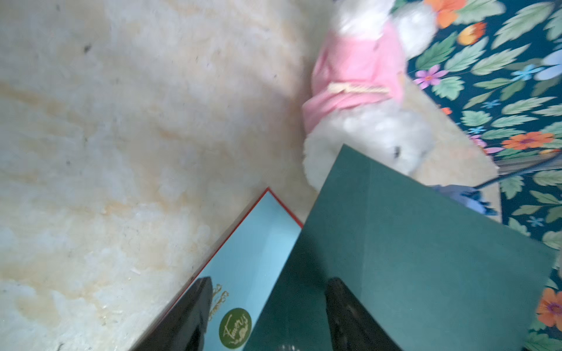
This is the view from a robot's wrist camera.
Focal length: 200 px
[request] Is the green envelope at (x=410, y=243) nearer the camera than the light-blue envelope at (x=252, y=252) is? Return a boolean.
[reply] true
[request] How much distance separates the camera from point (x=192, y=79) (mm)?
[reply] 201 mm
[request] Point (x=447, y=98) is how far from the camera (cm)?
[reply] 49.0 cm
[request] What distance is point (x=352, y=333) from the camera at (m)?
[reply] 0.070 m
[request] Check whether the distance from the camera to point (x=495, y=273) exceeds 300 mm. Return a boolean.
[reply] false
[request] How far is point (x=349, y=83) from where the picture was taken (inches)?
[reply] 7.5 in
